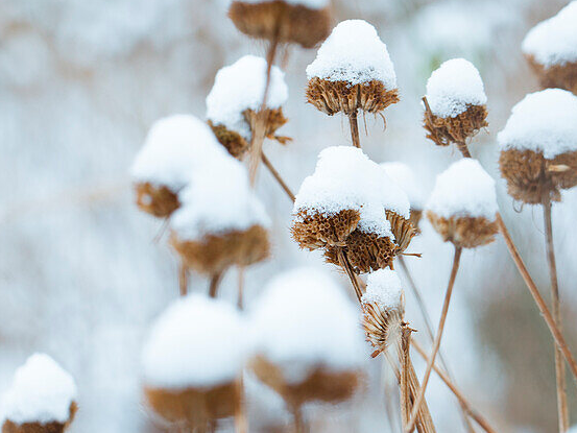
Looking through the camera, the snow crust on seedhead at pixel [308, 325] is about 21.5 cm away.
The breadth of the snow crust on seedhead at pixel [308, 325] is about 2.8 cm.
